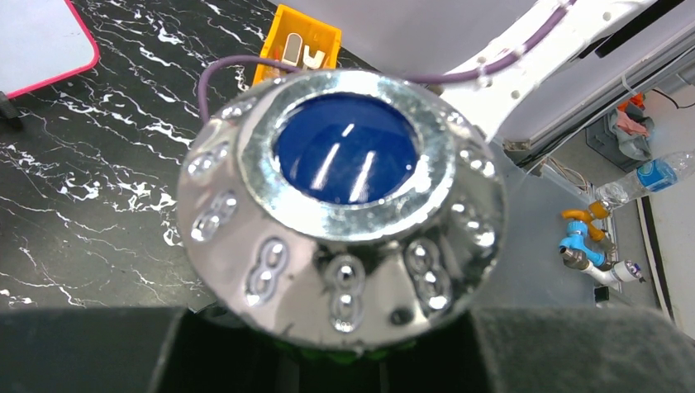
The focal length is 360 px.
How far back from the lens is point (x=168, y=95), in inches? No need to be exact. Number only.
21
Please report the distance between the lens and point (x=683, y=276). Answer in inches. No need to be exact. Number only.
82
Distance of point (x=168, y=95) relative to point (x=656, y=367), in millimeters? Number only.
611
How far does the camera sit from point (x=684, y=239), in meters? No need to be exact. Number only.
2.20
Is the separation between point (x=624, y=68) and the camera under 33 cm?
No.
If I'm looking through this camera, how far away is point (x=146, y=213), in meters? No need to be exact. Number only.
0.44
